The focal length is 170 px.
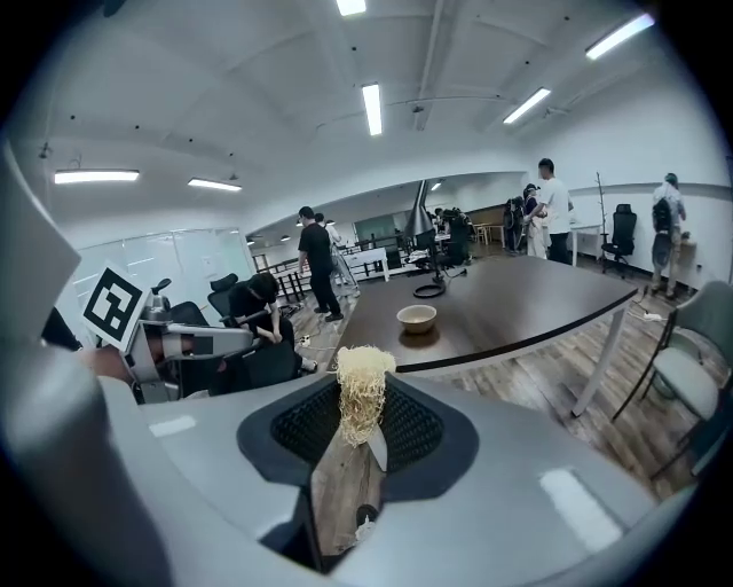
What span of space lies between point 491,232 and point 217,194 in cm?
763.0

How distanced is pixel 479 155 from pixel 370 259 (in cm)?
363.0

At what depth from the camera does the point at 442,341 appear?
1.387ft

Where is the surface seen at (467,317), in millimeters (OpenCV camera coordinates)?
(324, 90, 493)

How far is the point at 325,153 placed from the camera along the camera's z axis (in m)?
3.147

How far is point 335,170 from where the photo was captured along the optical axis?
3348 millimetres

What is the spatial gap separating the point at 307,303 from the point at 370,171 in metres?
3.179

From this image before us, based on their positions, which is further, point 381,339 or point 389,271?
point 389,271

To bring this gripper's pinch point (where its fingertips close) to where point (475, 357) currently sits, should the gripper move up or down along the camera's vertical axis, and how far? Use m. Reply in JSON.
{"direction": "down", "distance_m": 0.110}

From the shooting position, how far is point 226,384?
65.8 centimetres

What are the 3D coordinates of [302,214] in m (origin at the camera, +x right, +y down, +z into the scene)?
(-0.854, -1.012, 2.201)

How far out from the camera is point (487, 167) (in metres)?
3.081

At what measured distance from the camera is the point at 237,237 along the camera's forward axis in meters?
3.899

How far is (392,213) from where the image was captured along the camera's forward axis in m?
4.684

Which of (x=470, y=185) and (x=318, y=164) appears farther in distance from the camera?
(x=470, y=185)

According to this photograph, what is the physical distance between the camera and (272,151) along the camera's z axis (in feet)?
9.325

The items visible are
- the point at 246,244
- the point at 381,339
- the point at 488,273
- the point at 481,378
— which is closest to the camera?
the point at 381,339

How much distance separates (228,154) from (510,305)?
15.142ft

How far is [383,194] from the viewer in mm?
4470

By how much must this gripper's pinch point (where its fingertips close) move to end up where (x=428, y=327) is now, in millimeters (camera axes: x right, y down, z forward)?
(193, 60, 373)

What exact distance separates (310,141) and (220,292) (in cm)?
348.8

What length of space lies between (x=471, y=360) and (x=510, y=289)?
16.71 inches

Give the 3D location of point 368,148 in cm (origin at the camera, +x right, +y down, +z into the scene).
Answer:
(7.0, -301.1, 312.2)

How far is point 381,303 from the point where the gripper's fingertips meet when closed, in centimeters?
65.9

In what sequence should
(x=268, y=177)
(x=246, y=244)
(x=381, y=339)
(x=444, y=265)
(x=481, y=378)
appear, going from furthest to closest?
1. (x=246, y=244)
2. (x=268, y=177)
3. (x=444, y=265)
4. (x=481, y=378)
5. (x=381, y=339)

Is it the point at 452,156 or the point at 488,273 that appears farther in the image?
the point at 452,156

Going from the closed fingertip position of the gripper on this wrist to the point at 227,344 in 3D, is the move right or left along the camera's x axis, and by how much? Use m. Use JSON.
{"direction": "left", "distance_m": 0.150}
